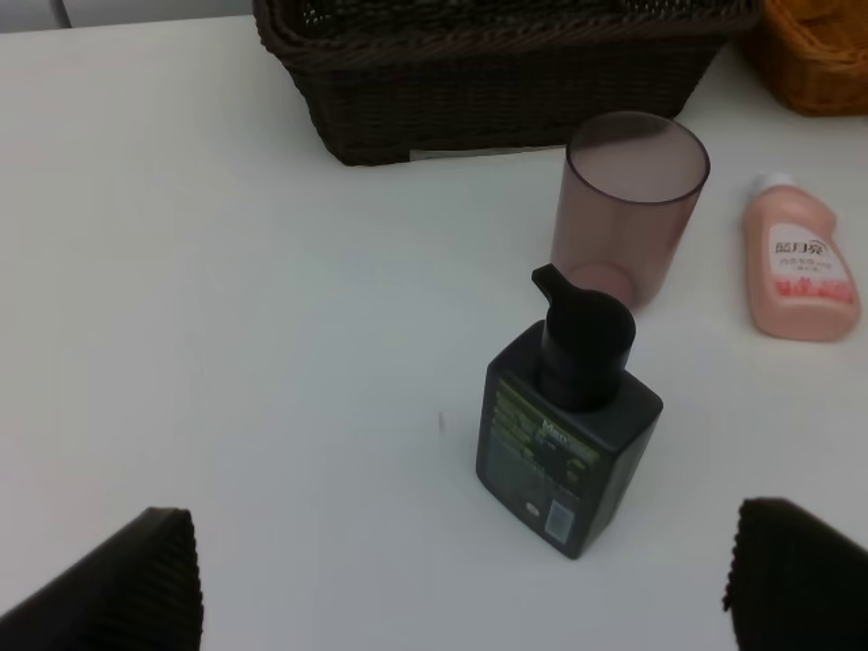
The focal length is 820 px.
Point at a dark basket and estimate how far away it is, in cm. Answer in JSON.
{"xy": [502, 82], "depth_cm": 51.3}
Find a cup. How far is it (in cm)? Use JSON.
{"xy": [631, 205], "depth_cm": 40.6}
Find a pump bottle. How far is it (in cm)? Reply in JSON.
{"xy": [563, 434], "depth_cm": 32.2}
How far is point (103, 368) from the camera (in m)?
0.46
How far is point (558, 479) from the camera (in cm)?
34.8
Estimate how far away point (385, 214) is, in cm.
54.4
